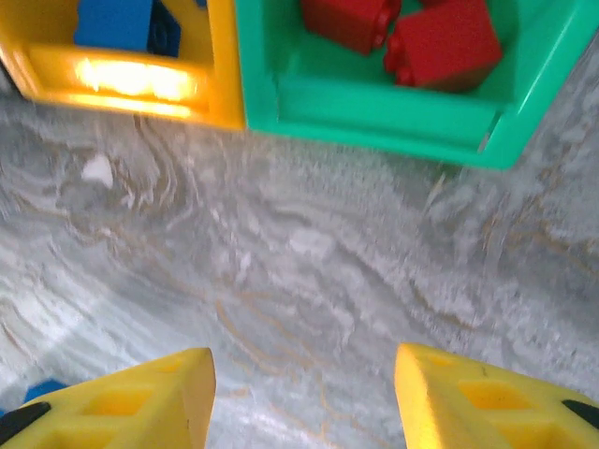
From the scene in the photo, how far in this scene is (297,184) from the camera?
0.199 metres

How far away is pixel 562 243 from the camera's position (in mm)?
179

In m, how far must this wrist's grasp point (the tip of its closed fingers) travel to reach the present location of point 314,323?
0.101

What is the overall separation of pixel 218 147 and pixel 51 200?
10.8 centimetres

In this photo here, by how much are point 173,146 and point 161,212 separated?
39mm

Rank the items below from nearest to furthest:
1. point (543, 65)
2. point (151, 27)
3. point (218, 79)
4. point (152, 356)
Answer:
point (543, 65) < point (218, 79) < point (151, 27) < point (152, 356)

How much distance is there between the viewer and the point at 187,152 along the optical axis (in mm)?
208

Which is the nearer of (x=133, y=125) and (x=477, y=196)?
(x=477, y=196)

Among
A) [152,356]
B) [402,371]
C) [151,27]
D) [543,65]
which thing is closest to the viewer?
[402,371]

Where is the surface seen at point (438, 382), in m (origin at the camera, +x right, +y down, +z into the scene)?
(0.026, 0.030, 0.070)

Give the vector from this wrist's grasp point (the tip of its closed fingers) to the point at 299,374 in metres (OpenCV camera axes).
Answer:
(-0.001, 0.044, 0.099)

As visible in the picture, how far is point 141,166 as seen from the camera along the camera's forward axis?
21.2cm

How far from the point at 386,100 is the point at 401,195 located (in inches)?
2.23

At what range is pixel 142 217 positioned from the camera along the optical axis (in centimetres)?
21.0

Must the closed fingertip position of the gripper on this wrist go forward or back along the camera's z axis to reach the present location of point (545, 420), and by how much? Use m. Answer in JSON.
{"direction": "back", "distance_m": 0.035}

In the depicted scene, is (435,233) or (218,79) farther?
(435,233)

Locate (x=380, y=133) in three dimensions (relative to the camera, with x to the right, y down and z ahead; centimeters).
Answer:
(3.5, -4.0, 16.0)

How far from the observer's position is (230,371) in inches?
7.76

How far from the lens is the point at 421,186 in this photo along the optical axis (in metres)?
0.190

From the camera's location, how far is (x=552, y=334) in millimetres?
177

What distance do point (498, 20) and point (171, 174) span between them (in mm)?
184

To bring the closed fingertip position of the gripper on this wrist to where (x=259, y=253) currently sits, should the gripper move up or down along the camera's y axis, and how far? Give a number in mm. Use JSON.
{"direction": "up", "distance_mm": 20}

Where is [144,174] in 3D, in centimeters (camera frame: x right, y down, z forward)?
(-9.1, -2.9, 21.1)

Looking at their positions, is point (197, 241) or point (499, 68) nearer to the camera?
point (499, 68)

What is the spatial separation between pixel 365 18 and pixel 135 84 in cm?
11.2

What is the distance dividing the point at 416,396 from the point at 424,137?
11.3 cm

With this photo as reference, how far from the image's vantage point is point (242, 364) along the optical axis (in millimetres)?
197
